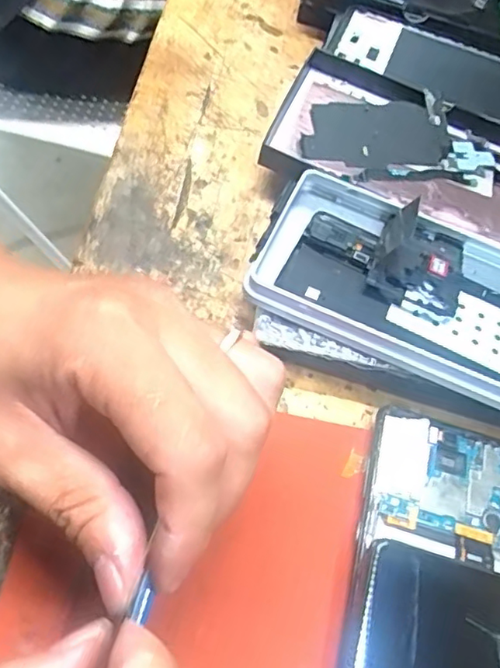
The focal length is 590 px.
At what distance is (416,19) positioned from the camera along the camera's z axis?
429mm

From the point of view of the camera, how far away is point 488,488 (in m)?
0.274

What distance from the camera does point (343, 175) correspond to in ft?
1.156

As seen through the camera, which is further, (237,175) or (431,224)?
(237,175)

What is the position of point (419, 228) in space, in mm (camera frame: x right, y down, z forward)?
(96, -59, 331)

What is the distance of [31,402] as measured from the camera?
17.6cm

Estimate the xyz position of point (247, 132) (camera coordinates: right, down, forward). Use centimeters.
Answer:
(-0.2, -13.2, 38.6)

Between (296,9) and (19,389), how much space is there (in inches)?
15.73

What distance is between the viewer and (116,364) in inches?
6.33

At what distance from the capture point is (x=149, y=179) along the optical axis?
13.90 inches

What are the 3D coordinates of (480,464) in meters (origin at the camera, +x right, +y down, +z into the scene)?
(0.111, 0.063, 0.281)

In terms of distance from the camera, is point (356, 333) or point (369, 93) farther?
point (369, 93)

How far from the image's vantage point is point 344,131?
0.365 metres

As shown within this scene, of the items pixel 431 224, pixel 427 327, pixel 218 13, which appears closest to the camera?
pixel 427 327

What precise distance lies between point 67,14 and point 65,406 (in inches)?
23.65

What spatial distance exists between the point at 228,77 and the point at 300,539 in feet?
1.021

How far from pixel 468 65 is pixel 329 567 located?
0.341m

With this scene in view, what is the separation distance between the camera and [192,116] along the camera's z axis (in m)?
0.386

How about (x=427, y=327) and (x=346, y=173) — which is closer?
(x=427, y=327)

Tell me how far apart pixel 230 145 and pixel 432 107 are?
0.431ft

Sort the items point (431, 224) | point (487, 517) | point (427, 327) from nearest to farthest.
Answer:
point (487, 517)
point (427, 327)
point (431, 224)

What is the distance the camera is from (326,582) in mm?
250

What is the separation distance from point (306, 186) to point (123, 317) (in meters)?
0.205
